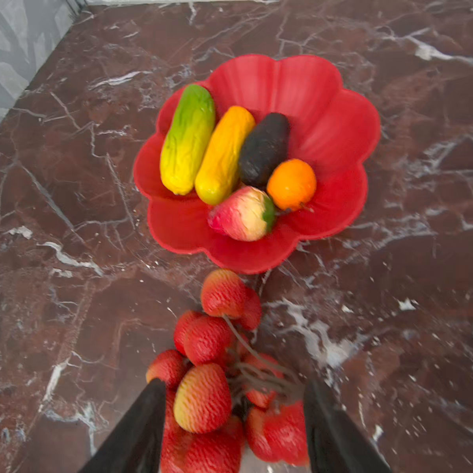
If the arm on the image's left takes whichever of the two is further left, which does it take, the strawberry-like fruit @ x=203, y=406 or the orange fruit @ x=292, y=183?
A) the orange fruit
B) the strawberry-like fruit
B)
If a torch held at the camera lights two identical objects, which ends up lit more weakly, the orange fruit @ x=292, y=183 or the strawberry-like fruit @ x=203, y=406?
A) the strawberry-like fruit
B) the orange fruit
B)
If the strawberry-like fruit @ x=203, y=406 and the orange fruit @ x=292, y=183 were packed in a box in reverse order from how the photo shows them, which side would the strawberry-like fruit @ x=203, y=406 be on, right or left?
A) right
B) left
A)
